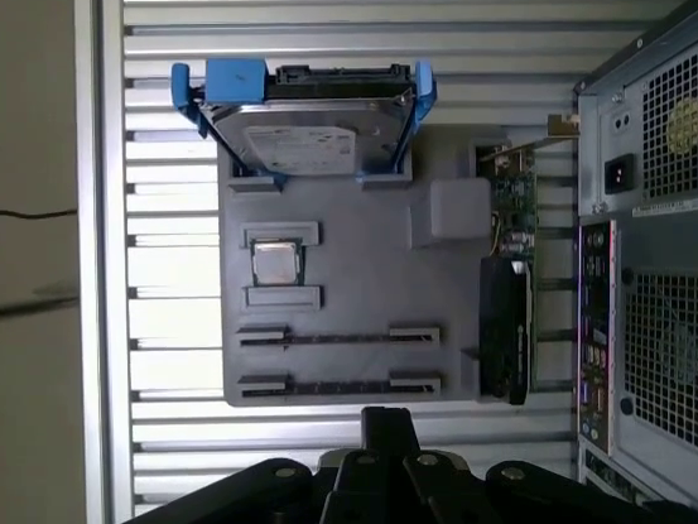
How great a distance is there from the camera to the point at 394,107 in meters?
0.233

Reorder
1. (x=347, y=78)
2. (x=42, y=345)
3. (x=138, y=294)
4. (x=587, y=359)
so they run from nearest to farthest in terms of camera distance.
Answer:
1. (x=347, y=78)
2. (x=587, y=359)
3. (x=138, y=294)
4. (x=42, y=345)

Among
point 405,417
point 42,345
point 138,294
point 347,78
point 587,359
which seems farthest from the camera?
point 42,345

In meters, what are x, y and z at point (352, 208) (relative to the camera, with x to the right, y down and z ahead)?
(0.003, -0.039, 0.369)

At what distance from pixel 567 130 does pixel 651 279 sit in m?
0.104

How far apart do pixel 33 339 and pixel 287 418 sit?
3.416ft

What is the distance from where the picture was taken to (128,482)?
0.379 m

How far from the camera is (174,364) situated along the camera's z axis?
1.238 feet

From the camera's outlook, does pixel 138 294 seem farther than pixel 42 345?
No

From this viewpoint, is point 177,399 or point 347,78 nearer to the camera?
point 347,78

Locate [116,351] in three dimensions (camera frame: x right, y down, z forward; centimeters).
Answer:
(-17.7, 6.8, 37.7)

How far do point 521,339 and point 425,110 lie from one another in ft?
0.497

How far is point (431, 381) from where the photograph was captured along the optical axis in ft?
1.151

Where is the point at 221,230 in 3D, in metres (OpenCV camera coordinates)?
(-0.094, -0.023, 0.369)

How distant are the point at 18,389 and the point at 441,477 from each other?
1.345 meters

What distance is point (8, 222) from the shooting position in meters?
1.156

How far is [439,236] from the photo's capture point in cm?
23.8

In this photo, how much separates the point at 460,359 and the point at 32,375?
1.156m

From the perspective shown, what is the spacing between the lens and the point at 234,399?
371 mm

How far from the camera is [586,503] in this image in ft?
0.310

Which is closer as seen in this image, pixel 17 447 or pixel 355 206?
pixel 355 206

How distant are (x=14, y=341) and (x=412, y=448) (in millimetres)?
1306

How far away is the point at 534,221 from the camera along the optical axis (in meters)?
0.295
